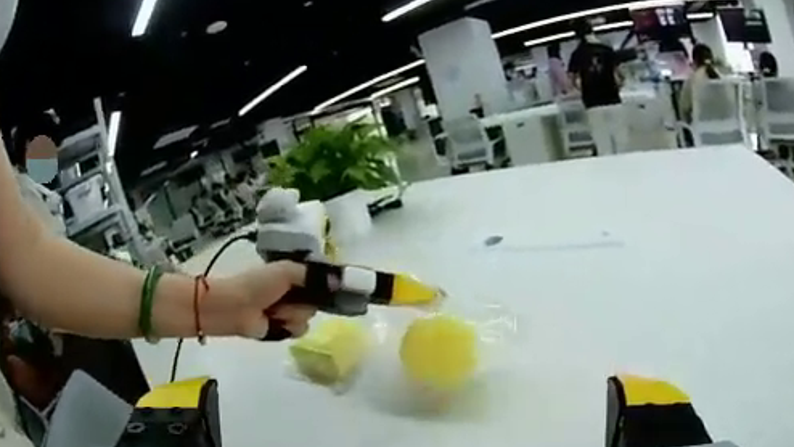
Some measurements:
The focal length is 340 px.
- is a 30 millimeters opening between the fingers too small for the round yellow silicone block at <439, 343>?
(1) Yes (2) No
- 1
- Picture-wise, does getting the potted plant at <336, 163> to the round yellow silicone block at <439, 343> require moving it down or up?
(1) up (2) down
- 2
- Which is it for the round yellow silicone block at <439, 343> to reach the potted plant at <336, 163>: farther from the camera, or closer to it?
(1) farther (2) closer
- 1
